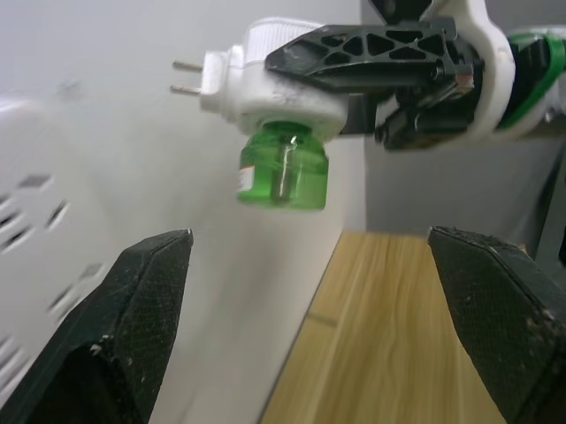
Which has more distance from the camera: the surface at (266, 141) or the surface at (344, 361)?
The surface at (344, 361)
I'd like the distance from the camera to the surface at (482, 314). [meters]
0.075 m
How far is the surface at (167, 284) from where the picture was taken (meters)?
0.082 m
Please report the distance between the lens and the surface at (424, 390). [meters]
0.362 m
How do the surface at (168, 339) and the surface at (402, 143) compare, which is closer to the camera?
The surface at (168, 339)
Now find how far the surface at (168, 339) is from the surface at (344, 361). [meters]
0.373 m
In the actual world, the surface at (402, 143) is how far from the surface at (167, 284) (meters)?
0.136 m
